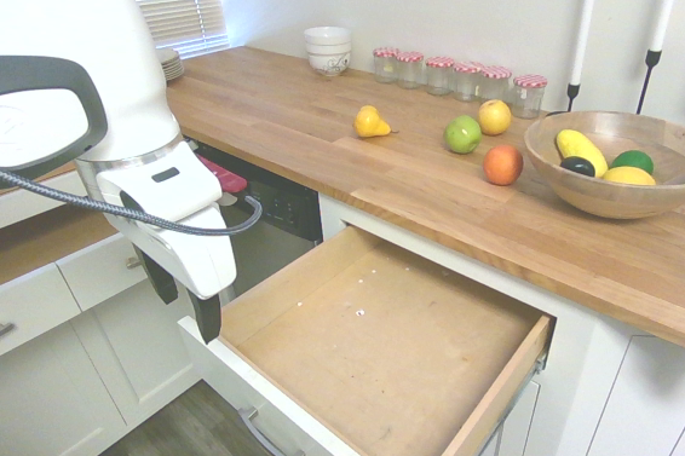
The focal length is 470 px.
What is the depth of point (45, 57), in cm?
30.8
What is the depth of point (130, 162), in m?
0.38
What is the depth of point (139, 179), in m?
0.38
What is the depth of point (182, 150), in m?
0.41
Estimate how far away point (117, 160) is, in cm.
37.6
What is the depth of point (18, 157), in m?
0.30
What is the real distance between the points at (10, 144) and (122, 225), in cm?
20.1
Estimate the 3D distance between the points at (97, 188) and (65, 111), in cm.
9.1
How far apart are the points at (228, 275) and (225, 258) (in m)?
0.02
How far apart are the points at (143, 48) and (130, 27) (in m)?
0.02
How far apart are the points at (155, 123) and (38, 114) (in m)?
0.09
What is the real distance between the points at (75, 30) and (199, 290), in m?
0.22
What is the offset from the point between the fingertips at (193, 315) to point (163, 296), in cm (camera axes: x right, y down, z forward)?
-3.7, -1.9, 0.9
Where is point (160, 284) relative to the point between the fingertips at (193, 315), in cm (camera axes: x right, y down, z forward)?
-3.7, -3.4, 0.0
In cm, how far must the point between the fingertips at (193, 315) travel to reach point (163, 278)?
5.3
